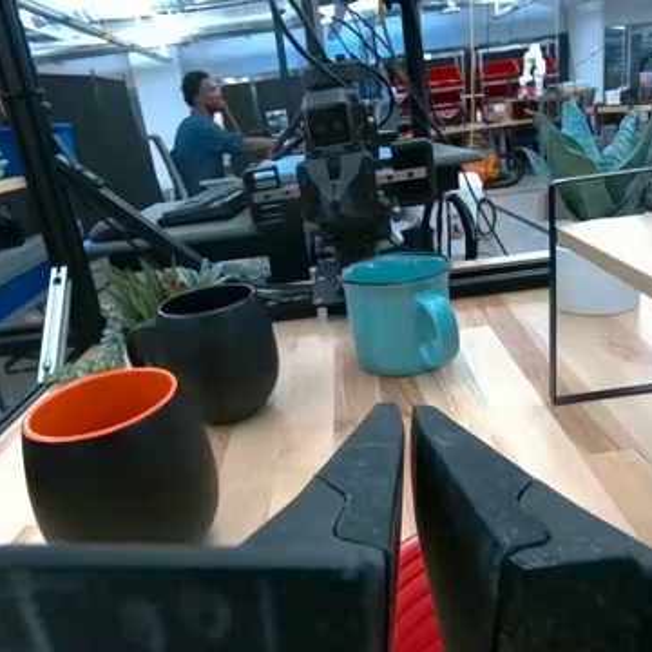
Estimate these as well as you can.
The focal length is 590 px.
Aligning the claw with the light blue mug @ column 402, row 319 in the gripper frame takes 4 cm to the right and 12 cm down.
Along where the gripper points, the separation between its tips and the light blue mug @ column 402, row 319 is 41 cm.
